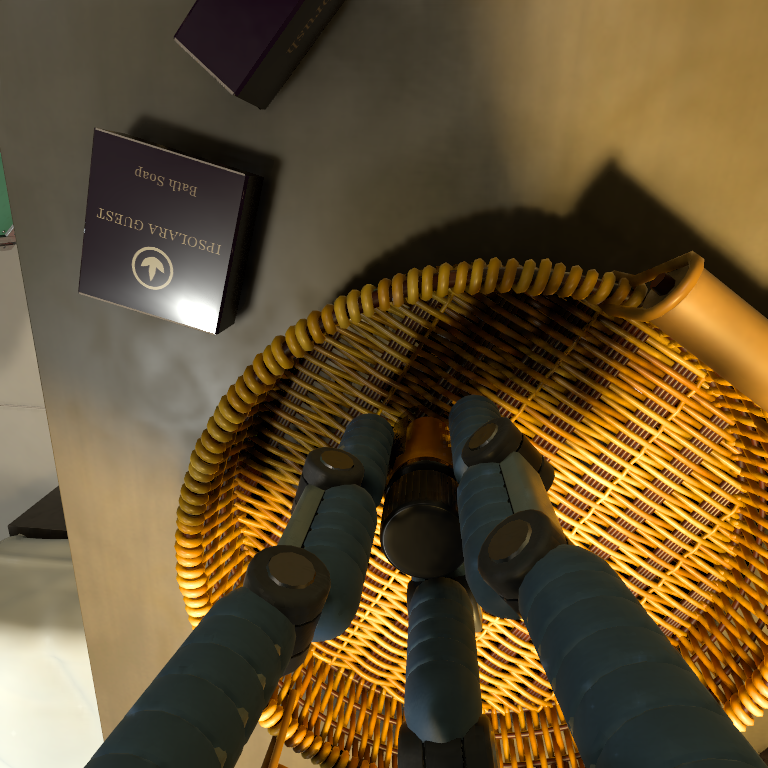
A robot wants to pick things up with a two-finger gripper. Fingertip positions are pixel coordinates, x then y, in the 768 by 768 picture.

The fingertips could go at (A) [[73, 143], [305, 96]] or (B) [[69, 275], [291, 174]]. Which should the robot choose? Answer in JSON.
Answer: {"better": "B", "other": "slips"}

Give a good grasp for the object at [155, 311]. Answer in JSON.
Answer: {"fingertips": [[65, 255], [294, 216]]}

